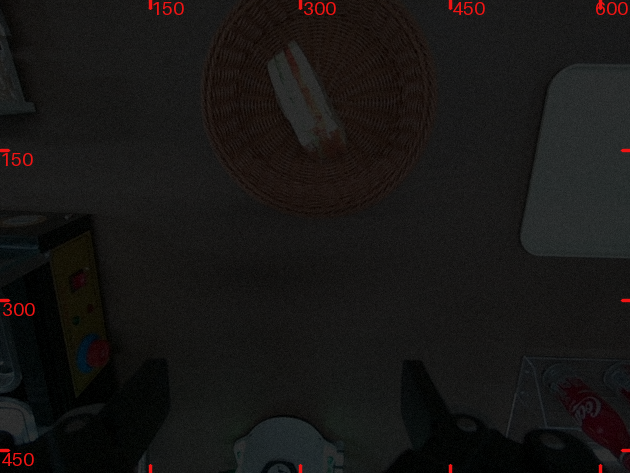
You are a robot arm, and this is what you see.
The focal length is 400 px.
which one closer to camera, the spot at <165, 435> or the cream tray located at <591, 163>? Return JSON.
{"answer": "cream tray located at <591, 163>"}
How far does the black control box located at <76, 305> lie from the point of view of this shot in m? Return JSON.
{"answer_m": 0.572}
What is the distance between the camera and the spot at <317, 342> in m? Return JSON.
{"answer_m": 0.662}
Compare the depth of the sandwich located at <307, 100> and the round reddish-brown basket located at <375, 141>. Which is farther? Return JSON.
{"answer": "round reddish-brown basket"}
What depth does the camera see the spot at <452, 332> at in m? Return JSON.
{"answer_m": 0.648}
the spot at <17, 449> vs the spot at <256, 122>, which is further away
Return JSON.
{"answer": "spot at <256, 122>"}
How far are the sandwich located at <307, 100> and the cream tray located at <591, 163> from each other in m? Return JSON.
{"answer_m": 0.418}
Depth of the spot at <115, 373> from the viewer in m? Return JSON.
{"answer_m": 0.697}
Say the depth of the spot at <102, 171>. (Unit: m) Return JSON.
{"answer_m": 0.588}
